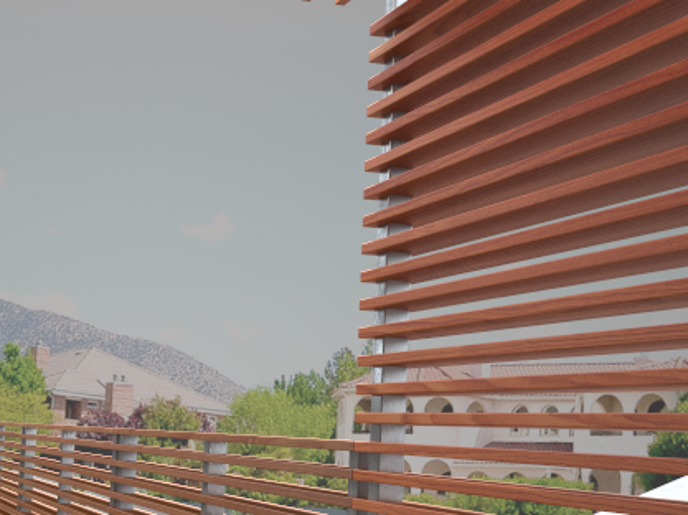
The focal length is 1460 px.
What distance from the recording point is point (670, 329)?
2.92 metres

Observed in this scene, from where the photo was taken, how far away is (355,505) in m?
4.39

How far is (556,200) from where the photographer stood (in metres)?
3.42

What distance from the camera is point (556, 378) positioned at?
3.32m

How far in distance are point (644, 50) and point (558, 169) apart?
1.53 ft

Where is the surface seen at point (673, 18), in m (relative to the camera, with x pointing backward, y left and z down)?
(-3.17, -0.68, -0.50)

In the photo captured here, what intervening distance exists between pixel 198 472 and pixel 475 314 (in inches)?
108

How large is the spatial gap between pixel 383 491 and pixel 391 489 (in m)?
0.03

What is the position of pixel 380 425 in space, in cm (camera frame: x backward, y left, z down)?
(-435, -10, 50)

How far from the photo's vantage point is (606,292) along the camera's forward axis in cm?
315

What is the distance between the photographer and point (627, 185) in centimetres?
320

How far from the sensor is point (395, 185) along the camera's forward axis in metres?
4.30

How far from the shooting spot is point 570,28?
357 centimetres

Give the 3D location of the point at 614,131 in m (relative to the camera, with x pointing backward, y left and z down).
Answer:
(-3.18, -0.56, -0.26)

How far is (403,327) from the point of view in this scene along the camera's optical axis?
4.16 metres
